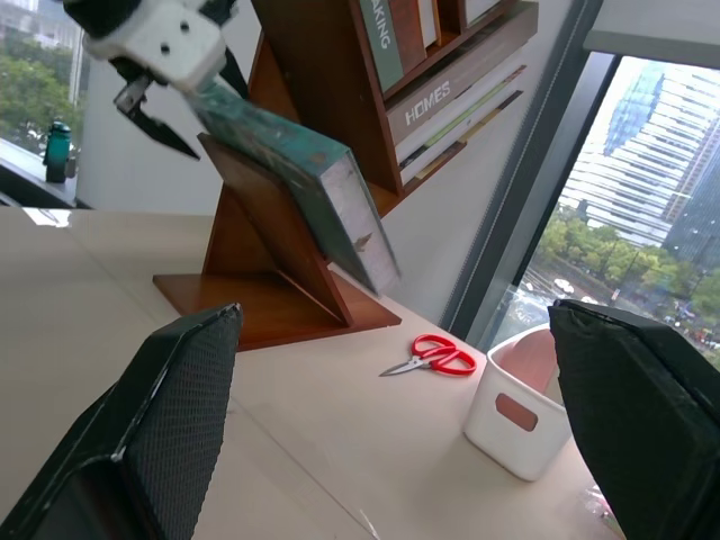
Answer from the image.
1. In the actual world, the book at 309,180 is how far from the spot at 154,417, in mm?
The distance is about 299 millimetres.
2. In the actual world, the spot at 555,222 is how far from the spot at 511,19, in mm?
The distance is about 608 millimetres.
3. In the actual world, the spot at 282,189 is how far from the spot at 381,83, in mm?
The distance is about 140 millimetres.
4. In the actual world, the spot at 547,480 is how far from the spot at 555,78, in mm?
The distance is about 755 millimetres.
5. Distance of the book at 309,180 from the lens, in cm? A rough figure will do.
35 centimetres or so.
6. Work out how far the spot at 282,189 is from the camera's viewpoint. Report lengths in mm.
The spot at 282,189 sits about 407 millimetres away.
